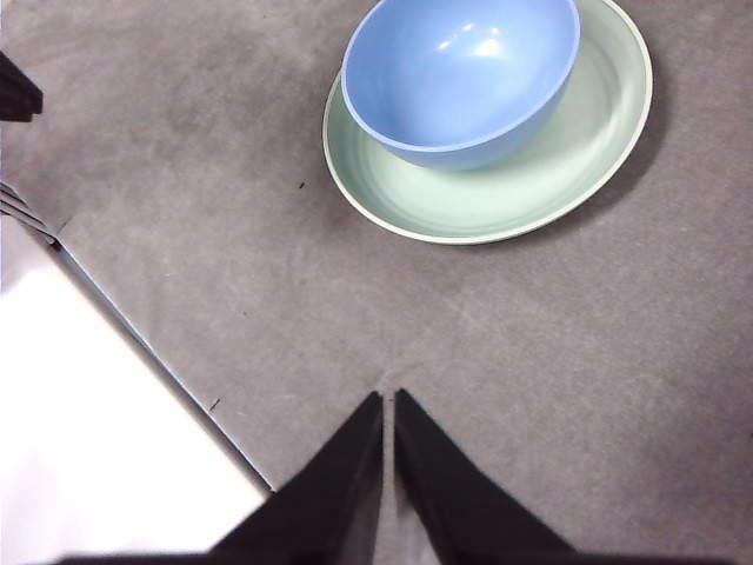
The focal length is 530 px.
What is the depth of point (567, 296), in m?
0.290
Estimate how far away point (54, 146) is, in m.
0.475
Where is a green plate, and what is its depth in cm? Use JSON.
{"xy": [500, 200], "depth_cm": 32.1}
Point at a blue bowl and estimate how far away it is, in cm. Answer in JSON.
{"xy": [453, 81], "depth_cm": 35.4}
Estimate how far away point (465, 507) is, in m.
0.075
